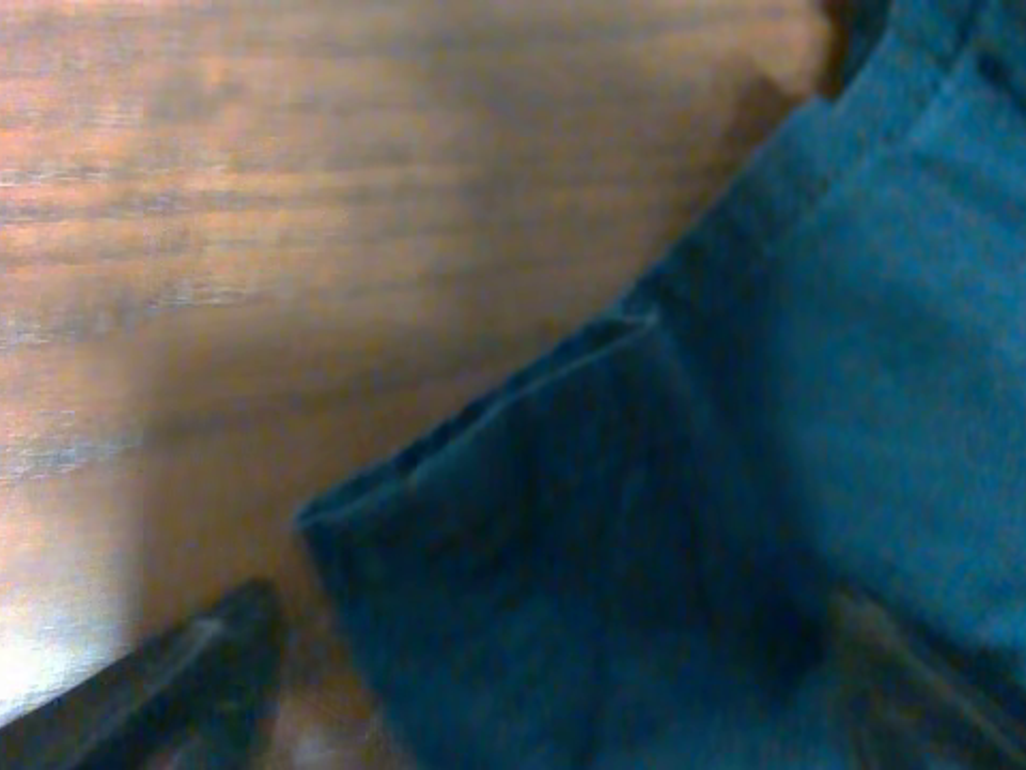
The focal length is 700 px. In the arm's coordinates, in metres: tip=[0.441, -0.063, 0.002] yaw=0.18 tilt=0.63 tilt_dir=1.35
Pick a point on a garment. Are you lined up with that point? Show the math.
Garment: at (898, 396)
Going straight down, the gripper lands at: (536, 629)
Gap right in the picture ≈ 0.060 m
Gap up in the picture ≈ 0.035 m
Picture right, in the arm's axes = (cos(yaw), sin(yaw)) = (cos(0.18), sin(0.18)) = (0.984, 0.179)
Picture up, in the arm's axes = (-sin(yaw), cos(yaw)) = (-0.179, 0.984)
Move = gap right · picture right + gap up · picture up = 0.060 · (0.984, 0.179) + 0.035 · (-0.179, 0.984) = (0.053, 0.045) m
New position = tip + move = (0.441, -0.063) + (0.053, 0.045) = (0.494, -0.018) m
Distance to move = √(0.053² + 0.045²) = 0.070 m
Lined up (within 0.02 m)? 0.070 ≥ 0.02, so no
